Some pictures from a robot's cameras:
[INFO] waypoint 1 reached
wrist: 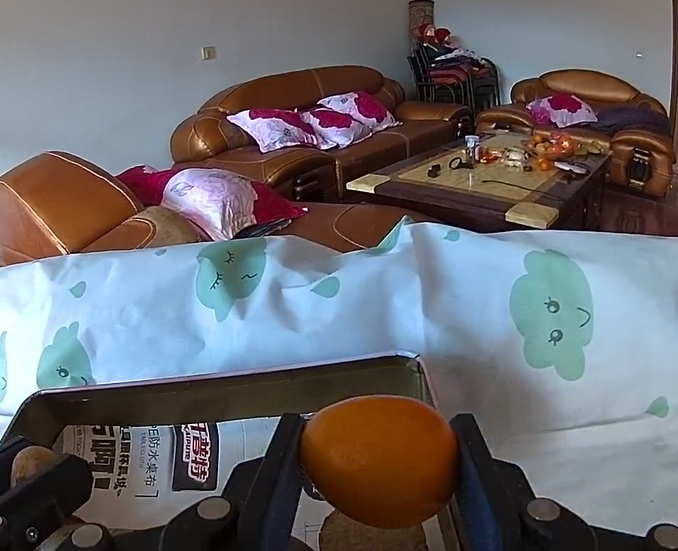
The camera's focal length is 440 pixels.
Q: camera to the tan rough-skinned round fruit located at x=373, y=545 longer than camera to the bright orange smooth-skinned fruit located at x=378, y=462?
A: yes
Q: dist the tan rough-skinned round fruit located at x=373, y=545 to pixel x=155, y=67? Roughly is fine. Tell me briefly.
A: About 2.8 meters, straight-line.
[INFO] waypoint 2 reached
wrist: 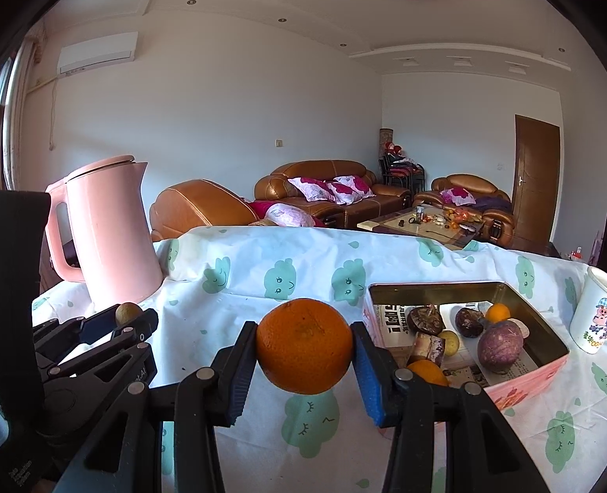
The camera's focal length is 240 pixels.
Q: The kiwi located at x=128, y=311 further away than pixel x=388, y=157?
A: no
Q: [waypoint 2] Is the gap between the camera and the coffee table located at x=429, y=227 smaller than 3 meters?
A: yes
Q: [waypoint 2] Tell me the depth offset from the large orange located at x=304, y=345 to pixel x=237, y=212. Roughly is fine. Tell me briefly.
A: 1.1 meters behind.
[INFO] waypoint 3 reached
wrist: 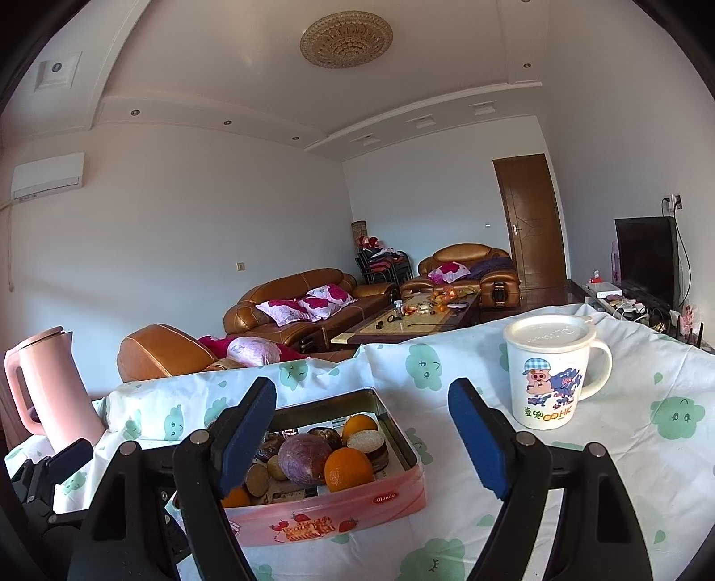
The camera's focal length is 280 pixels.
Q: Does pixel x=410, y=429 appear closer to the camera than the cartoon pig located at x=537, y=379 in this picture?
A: no
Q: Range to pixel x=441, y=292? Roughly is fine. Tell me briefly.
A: 2.3 meters or so.
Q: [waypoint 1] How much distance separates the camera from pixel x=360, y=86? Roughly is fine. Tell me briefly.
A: Looks like 3.2 meters.
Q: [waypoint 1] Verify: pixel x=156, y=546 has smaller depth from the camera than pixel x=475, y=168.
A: yes
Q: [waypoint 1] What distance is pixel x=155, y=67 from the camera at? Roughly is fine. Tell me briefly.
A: Close to 2.3 meters.
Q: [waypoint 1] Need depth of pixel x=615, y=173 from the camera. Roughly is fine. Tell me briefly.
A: About 2.6 meters.
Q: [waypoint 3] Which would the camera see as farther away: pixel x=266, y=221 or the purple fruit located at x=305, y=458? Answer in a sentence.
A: Pixel x=266, y=221 sits farther back.
